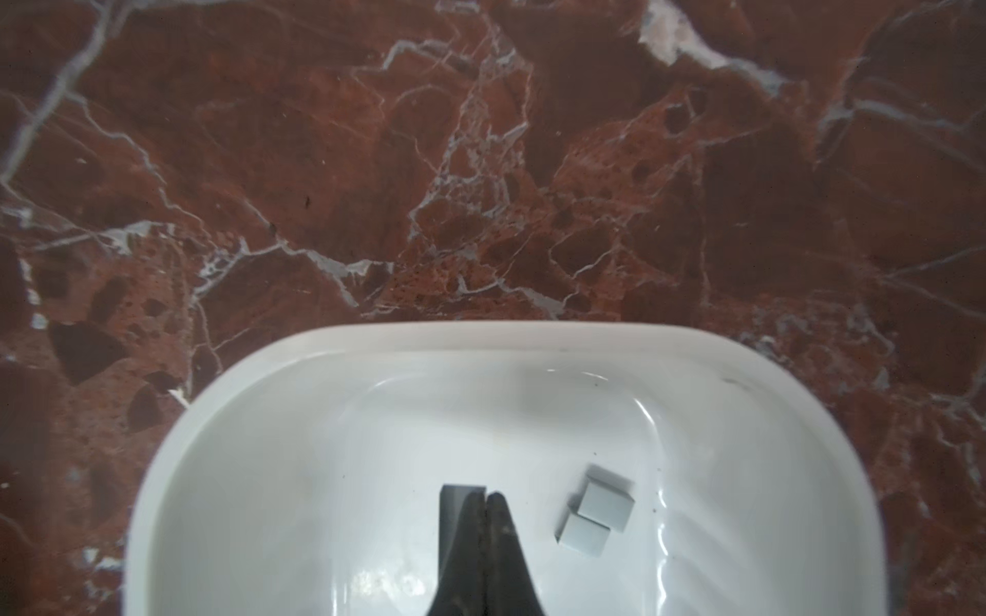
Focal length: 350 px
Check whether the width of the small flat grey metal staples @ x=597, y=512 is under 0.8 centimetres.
No.
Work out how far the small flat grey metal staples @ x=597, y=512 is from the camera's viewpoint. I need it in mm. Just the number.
131
